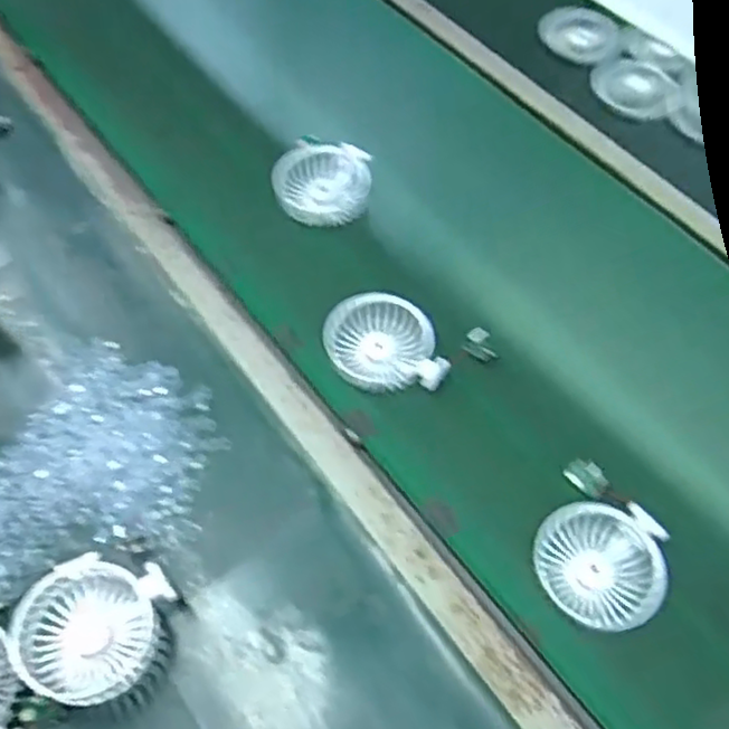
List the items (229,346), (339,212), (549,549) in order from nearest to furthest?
(549,549)
(229,346)
(339,212)

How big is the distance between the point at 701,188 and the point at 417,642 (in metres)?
0.643

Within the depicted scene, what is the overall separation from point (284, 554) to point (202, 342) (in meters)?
0.210

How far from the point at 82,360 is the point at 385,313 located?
27.9cm

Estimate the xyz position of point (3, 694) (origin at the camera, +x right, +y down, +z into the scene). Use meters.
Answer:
(-0.250, 0.229, 0.523)

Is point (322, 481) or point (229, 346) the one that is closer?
point (322, 481)

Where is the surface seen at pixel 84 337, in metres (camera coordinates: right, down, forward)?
(-0.262, -0.026, 0.706)

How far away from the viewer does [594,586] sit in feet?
1.871

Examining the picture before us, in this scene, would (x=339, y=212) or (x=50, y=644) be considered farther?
(x=339, y=212)

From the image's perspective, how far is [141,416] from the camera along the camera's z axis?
64.9 cm

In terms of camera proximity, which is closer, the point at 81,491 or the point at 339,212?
the point at 81,491

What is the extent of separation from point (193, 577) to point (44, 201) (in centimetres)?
44.3

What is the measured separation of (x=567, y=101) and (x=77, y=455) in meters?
0.692

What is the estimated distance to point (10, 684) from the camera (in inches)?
20.81

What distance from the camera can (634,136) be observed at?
2.888ft

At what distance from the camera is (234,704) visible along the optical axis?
54.2cm

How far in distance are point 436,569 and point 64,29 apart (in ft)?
3.522

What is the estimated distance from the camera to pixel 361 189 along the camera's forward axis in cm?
79.6

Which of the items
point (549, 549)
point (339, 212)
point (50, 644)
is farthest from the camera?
point (339, 212)

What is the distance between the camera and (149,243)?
29.45 inches

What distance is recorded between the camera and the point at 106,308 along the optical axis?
28.21 inches

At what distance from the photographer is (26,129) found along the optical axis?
2.758 feet

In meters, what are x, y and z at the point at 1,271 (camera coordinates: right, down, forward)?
(-0.368, -0.095, 0.765)
